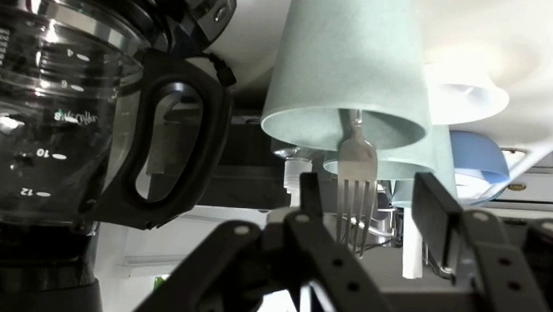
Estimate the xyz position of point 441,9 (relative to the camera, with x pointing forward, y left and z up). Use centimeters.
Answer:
(30.4, -12.8, 11.4)

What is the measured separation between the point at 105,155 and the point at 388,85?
0.180 metres

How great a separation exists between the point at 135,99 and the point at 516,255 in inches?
9.54

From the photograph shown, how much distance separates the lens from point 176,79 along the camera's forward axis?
27.7 cm

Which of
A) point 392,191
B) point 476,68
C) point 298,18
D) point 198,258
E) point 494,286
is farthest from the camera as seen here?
point 392,191

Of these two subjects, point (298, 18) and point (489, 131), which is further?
point (489, 131)

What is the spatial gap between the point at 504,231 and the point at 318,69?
3.89 inches

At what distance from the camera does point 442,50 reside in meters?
0.366

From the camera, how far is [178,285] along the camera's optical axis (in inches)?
3.82

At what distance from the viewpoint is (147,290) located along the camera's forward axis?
659 millimetres

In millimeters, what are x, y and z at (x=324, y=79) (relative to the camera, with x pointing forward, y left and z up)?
(173, -21, 33)

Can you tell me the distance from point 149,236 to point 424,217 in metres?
0.563

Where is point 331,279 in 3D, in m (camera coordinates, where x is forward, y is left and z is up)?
(0.091, -0.012, -0.028)

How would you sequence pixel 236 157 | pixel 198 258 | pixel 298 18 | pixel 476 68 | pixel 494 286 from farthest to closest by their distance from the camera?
pixel 236 157
pixel 476 68
pixel 298 18
pixel 198 258
pixel 494 286

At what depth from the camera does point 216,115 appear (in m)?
0.276

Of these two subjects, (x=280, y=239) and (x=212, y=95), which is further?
(x=212, y=95)

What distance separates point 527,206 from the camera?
1.630 meters

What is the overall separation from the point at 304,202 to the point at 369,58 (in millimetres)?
74

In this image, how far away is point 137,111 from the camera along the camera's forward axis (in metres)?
0.276

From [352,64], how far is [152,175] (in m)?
0.406

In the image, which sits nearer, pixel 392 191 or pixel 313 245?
pixel 313 245

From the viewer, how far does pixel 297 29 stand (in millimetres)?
194

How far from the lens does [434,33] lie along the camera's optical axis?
0.338 metres
